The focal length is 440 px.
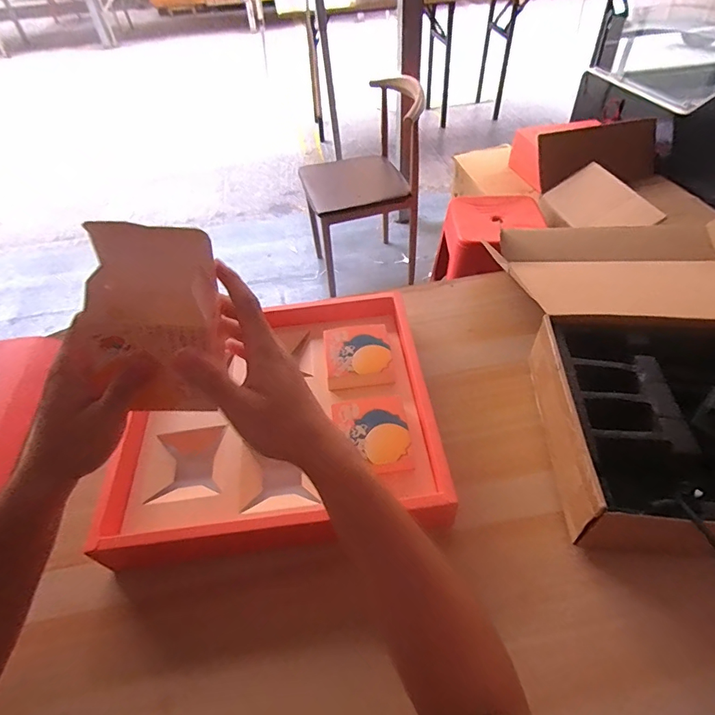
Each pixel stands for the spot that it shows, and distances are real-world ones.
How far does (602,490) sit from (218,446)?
0.41m

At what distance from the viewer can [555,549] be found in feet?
1.47

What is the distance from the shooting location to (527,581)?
0.43 metres

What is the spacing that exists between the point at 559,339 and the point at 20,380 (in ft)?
2.36

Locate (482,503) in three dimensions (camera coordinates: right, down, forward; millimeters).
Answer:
(137, 160, 483)

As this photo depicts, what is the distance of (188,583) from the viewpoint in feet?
1.45

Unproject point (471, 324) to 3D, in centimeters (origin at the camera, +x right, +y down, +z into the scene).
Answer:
(17.9, -5.2, 69.0)

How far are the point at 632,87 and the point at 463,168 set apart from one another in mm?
689

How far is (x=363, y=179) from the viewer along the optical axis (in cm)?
175.1

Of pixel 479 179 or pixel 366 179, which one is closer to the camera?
pixel 366 179

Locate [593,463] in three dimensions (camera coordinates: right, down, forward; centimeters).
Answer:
(22.3, 10.0, 41.7)

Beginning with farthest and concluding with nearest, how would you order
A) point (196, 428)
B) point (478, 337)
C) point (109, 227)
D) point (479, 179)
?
point (479, 179) > point (478, 337) > point (196, 428) > point (109, 227)

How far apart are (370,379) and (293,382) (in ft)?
0.80

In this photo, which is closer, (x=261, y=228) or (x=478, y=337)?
(x=478, y=337)

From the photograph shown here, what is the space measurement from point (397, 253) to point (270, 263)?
2.026 feet

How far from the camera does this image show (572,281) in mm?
765

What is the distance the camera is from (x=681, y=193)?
1470 mm

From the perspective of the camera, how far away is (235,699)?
396 mm

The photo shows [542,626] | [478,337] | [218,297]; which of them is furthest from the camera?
[478,337]

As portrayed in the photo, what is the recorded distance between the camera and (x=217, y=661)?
41.2cm

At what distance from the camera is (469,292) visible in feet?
2.44

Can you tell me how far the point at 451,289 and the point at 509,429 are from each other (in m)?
0.28

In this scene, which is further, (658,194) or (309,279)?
(309,279)
